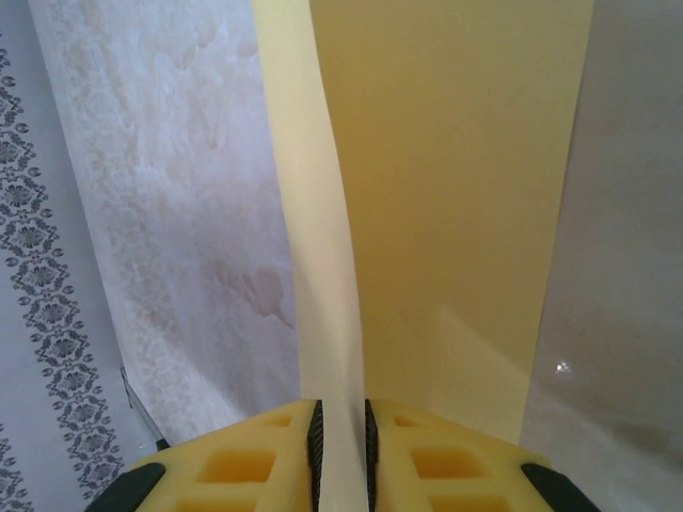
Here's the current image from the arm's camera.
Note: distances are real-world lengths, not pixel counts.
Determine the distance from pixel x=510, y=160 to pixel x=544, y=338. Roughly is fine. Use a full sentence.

The distance from pixel x=510, y=160 to pixel x=544, y=338 is 4 centimetres.

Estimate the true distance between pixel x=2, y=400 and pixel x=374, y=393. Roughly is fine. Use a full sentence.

Pixel x=374, y=393 lies at a distance from pixel x=2, y=400 of about 70 centimetres.

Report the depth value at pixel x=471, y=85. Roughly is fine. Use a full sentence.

The range from the camera to pixel x=471, y=85 is 9 centimetres.

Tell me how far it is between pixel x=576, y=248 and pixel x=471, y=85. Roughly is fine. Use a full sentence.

The distance separating pixel x=576, y=248 and pixel x=471, y=85 is roughly 4 centimetres.

